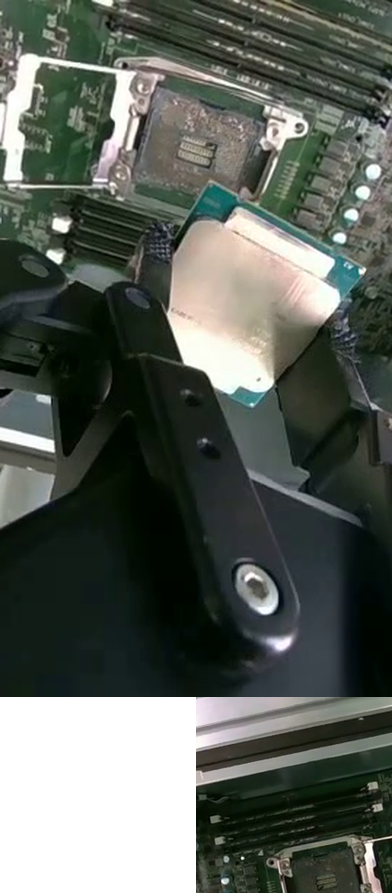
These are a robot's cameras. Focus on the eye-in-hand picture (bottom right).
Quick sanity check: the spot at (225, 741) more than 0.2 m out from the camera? Yep.
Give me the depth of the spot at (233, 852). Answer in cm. Close to 33.9 cm.
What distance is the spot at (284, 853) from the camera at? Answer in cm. Around 33.6 cm.
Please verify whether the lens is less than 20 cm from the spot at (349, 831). Nope.
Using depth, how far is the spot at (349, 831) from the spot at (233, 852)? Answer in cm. 11.2 cm or so.
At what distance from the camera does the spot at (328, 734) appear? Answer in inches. Maybe 7.7 in.
